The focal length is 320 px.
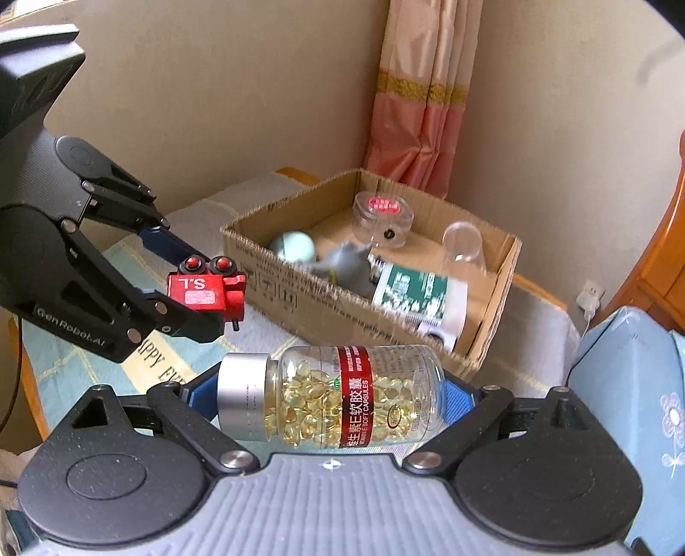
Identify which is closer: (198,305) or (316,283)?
(198,305)

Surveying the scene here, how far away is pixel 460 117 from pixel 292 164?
47.2 cm

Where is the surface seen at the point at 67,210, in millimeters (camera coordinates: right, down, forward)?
(-119, -37, 103)

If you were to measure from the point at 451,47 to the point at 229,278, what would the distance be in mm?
714

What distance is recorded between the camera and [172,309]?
13.6 centimetres

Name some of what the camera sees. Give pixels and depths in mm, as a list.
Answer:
- capsule bottle [338, 398]: 100 mm

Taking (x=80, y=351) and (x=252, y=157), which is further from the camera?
(x=252, y=157)

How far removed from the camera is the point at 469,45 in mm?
555

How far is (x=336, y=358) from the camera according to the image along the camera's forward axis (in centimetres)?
11.0

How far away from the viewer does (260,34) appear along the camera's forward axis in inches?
15.85

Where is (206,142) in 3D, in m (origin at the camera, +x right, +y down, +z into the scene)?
(-0.211, -0.256, 0.467)

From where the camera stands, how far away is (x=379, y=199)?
406mm

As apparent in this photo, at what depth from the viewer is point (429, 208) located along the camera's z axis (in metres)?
0.403

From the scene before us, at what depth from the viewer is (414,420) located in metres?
0.103

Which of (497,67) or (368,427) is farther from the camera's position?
(497,67)

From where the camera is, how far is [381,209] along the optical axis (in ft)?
1.262

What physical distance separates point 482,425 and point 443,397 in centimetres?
4.0

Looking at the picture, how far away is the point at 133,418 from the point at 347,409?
68 millimetres
